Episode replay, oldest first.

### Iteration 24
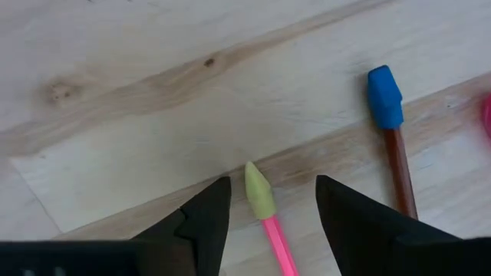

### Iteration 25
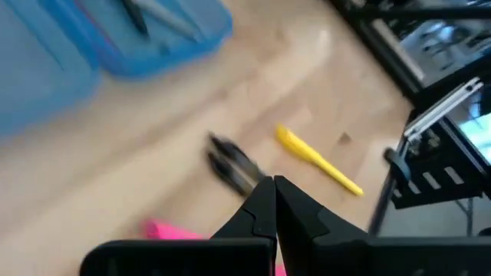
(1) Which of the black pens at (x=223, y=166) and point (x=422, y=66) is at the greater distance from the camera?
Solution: point (x=422, y=66)
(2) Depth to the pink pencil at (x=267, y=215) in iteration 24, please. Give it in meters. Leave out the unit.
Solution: 0.110
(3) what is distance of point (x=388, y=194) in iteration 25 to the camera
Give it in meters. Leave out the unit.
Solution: 0.349
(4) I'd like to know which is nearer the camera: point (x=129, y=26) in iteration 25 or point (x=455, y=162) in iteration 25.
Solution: point (x=129, y=26) in iteration 25
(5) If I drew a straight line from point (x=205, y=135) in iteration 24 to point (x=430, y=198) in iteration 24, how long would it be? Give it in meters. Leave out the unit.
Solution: 0.115
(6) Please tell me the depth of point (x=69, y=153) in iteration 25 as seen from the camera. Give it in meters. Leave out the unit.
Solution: 0.175
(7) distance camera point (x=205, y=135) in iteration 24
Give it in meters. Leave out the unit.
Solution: 0.102
